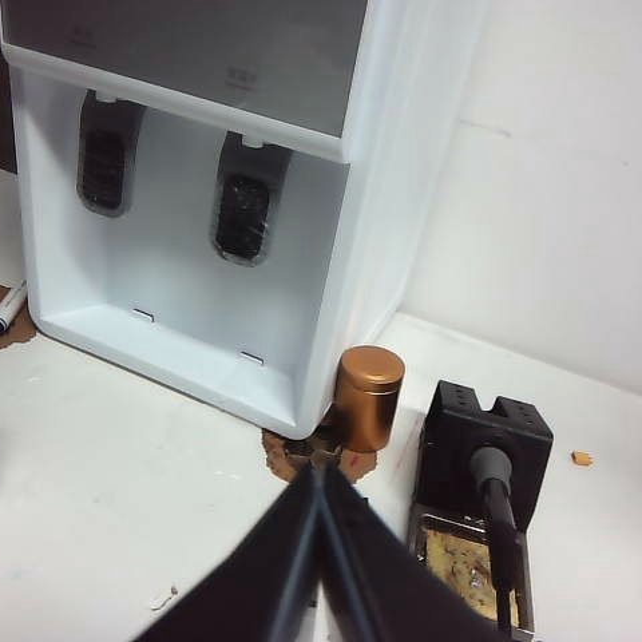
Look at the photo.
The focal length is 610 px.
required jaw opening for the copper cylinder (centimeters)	4
